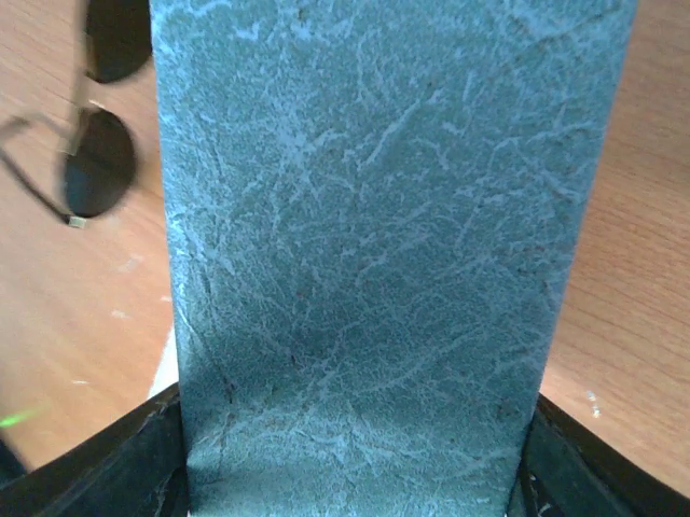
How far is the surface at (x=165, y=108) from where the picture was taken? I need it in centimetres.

5.7 cm

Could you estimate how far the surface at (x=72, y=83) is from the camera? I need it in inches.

10.8 in

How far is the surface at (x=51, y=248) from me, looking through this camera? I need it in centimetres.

31.3 cm

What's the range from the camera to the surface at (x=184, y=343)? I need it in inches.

2.7 in

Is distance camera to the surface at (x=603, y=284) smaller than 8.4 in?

Yes

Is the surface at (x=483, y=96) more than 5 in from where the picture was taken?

No

